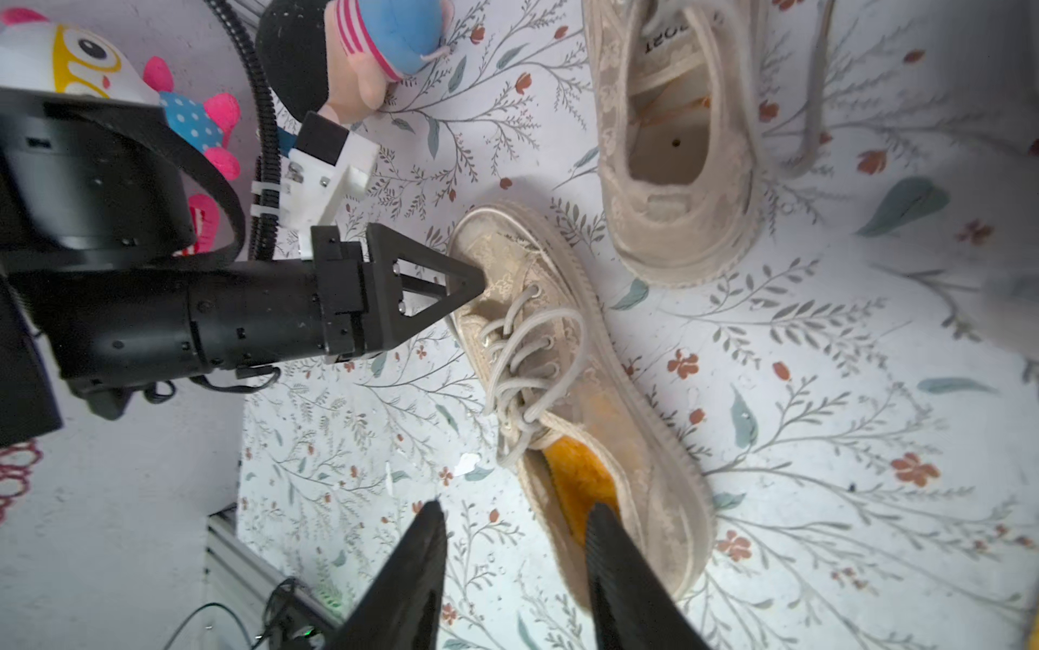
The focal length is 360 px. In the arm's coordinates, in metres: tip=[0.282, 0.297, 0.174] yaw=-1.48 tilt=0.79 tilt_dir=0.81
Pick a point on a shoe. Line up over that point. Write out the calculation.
Shoe: at (586, 443)
Spot straight below the gripper: (639, 442)
Offset right in the image: about -0.023 m
Offset up in the image: about -0.001 m
Image right, in the arm's axes = (cos(yaw), sin(yaw)) = (cos(-1.48), sin(-1.48)) = (0.091, -0.996)
Image up, in the arm's axes = (-sin(yaw), cos(yaw)) = (0.996, 0.091)
Move = offset right * image right + offset up * image up = -0.023 * (0.091, -0.996) + (-0.001) * (0.996, 0.091) = (-0.003, 0.023) m
New position = tip + move = (0.282, 0.297) + (-0.003, 0.023) = (0.279, 0.320) m
Distance to move = sqrt((-0.003)^2 + 0.023^2) = 0.023 m
Lined up to begin with (within 0.02 m)? 0.023 >= 0.02, so no
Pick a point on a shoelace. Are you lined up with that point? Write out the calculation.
Shoelace: at (506, 353)
Spot straight below the gripper: (639, 442)
Offset right in the image: about -0.069 m
Offset up in the image: about 0.043 m
Image right, in the arm's axes = (cos(yaw), sin(yaw)) = (cos(-1.48), sin(-1.48)) = (0.091, -0.996)
Image up, in the arm's axes = (-sin(yaw), cos(yaw)) = (0.996, 0.091)
Move = offset right * image right + offset up * image up = -0.069 * (0.091, -0.996) + 0.043 * (0.996, 0.091) = (0.037, 0.073) m
New position = tip + move = (0.282, 0.297) + (0.037, 0.073) = (0.319, 0.370) m
Distance to move = sqrt(0.037^2 + 0.073^2) = 0.082 m
Lined up (within 0.02 m)? 0.082 >= 0.02, so no
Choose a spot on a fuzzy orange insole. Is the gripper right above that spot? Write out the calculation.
Fuzzy orange insole: at (582, 481)
Spot straight below the gripper: (639, 442)
Offset right in the image: about -0.039 m
Offset up in the image: about -0.030 m
Image right, in the arm's axes = (cos(yaw), sin(yaw)) = (cos(-1.48), sin(-1.48)) = (0.091, -0.996)
Image up, in the arm's axes = (-sin(yaw), cos(yaw)) = (0.996, 0.091)
Move = offset right * image right + offset up * image up = -0.039 * (0.091, -0.996) + (-0.030) * (0.996, 0.091) = (-0.033, 0.036) m
New position = tip + move = (0.282, 0.297) + (-0.033, 0.036) = (0.249, 0.333) m
Distance to move = sqrt((-0.033)^2 + 0.036^2) = 0.049 m
Lined up (within 0.02 m)? 0.049 >= 0.02, so no
